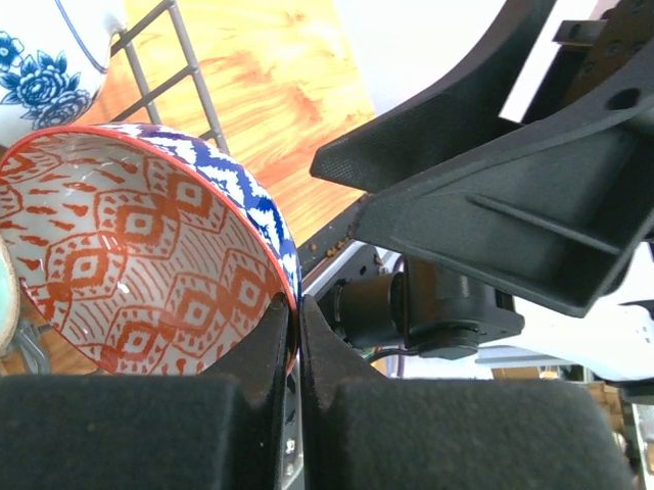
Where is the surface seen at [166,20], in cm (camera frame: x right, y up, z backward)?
(-11.5, 16.0, -30.6)

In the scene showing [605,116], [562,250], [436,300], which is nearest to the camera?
[605,116]

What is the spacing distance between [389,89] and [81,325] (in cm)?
53.0

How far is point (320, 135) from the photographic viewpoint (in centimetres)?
45.1

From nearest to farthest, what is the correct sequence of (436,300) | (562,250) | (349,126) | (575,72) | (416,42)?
(562,250) < (575,72) < (436,300) < (349,126) < (416,42)

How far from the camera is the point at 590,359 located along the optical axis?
0.370 metres

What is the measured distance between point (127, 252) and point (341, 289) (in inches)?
9.60

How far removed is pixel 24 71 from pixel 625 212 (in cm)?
19.5

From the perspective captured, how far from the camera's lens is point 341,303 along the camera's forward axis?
0.382 meters

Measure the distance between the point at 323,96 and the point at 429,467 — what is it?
476mm

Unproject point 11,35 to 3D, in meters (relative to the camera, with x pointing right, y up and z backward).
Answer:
(-0.099, 0.066, -0.130)

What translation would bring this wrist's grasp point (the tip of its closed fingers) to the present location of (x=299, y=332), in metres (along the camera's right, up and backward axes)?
(0.005, -0.001, 0.041)

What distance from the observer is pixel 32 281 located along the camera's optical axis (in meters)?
0.164

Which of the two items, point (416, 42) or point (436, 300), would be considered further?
point (416, 42)

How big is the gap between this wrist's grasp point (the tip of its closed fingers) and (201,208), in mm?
49

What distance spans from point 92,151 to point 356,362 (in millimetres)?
113

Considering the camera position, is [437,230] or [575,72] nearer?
[437,230]

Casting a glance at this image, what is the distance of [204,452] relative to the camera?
31mm

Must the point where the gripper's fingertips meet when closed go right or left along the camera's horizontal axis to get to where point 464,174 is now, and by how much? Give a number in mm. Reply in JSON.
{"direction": "right", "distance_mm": 50}

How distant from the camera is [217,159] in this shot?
0.126 metres

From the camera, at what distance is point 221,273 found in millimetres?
169

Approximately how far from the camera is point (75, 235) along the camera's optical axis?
165mm

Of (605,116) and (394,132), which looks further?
(394,132)

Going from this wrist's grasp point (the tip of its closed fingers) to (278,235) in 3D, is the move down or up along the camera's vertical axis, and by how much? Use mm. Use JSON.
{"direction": "up", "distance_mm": 23}

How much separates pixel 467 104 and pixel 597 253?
0.082 meters

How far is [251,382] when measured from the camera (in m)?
0.076

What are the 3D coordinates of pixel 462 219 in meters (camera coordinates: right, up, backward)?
(0.041, 0.007, -0.136)
